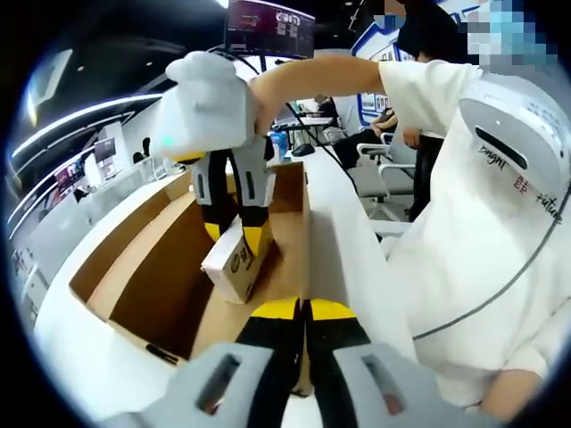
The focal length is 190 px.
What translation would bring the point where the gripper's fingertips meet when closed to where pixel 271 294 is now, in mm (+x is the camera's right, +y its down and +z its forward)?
(-29, 41, 83)

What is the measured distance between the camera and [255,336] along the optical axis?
0.228 feet

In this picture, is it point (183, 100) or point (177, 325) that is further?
point (177, 325)

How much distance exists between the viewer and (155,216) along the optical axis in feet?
1.004

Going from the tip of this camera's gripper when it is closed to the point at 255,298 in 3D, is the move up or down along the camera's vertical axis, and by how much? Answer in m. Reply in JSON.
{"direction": "down", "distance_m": 0.045}

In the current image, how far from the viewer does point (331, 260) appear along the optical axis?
0.800ft

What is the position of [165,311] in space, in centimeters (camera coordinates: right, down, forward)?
(-13.9, 9.9, 14.2)

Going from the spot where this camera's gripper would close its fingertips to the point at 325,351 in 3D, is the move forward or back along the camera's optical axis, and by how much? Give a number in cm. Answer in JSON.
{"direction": "back", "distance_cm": 6.3}

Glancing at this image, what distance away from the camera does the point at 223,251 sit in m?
0.183

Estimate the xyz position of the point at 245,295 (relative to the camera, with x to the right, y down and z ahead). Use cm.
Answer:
(-6.2, 9.2, 20.2)

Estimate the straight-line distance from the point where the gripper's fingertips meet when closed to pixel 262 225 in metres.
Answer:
0.092

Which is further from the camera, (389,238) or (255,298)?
(389,238)

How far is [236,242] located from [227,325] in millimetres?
93

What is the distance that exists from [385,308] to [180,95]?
0.260 m

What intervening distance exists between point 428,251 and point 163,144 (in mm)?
293

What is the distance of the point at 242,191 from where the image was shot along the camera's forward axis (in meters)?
0.179

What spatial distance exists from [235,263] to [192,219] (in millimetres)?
99

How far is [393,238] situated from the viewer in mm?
352

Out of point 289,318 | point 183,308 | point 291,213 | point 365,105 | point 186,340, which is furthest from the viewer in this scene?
point 365,105

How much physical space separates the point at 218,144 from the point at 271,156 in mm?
72

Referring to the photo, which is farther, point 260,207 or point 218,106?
point 260,207

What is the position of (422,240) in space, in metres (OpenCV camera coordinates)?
(0.172, 0.032, 0.219)

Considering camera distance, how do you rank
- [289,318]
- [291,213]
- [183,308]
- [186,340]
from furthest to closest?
1. [291,213]
2. [183,308]
3. [186,340]
4. [289,318]

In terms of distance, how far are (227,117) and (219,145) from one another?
0.070ft

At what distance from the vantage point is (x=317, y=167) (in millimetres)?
565

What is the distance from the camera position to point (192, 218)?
0.745 ft

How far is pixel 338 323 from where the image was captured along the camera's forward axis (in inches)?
3.23
